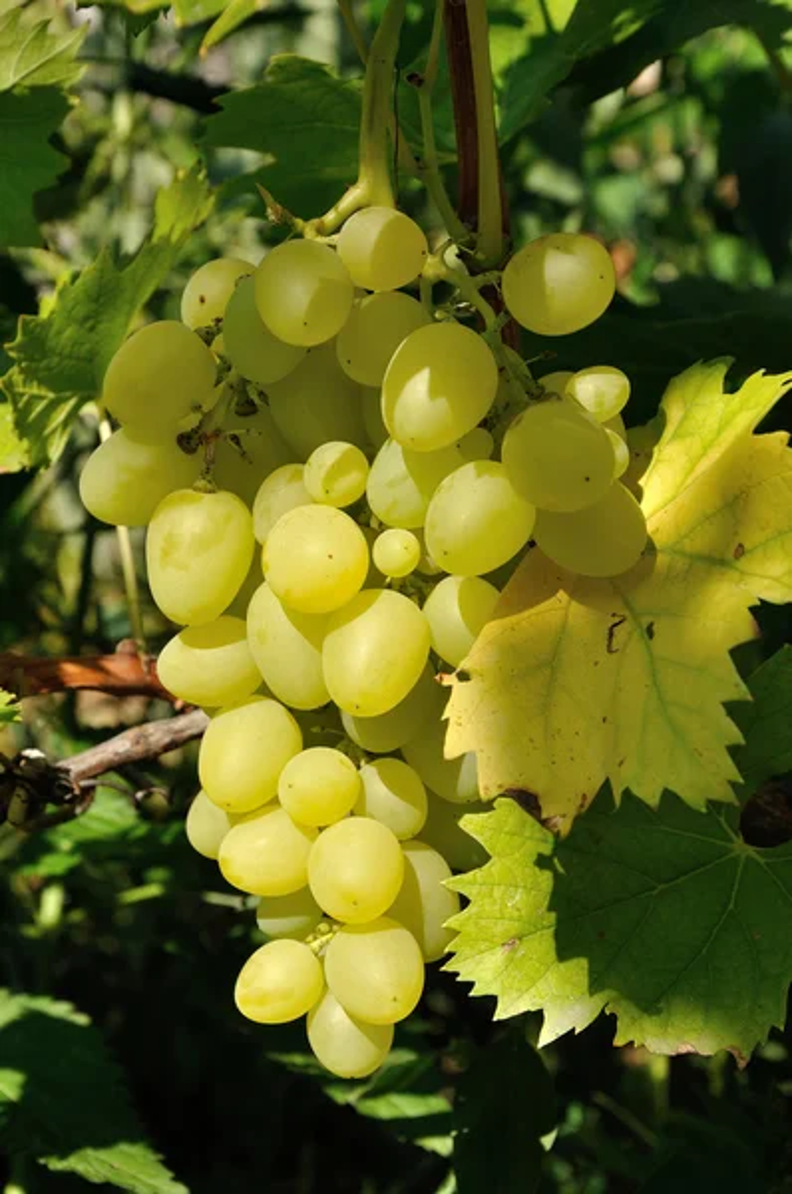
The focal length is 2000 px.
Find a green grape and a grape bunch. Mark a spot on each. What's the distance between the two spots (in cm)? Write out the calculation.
Green grape: pixel (198, 554), depth ≈ 38.2 cm
Grape bunch: pixel (351, 572), depth ≈ 37.2 cm
Offset in the image plane ≈ 3.0 cm
Depth offset = 38.2 - 37.2 = 1.0 cm
Distance = √(offset in the image plane² + depth offset²) = √(3.0² + 1.0²) = 3.2 cm
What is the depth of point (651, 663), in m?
0.36
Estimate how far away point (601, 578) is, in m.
0.37
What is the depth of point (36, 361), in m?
0.48
